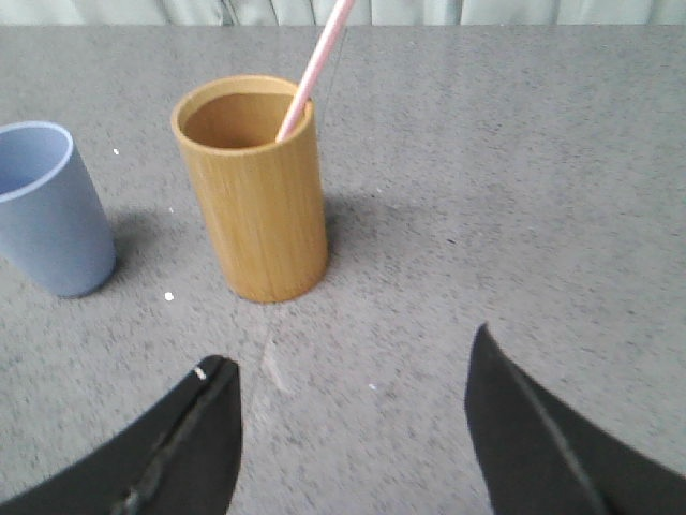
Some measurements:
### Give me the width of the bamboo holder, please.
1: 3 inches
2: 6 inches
1: 3 inches

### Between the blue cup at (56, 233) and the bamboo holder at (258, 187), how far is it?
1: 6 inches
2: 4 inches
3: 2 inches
1: 6 inches

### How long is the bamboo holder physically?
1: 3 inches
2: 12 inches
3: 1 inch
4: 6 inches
4: 6 inches

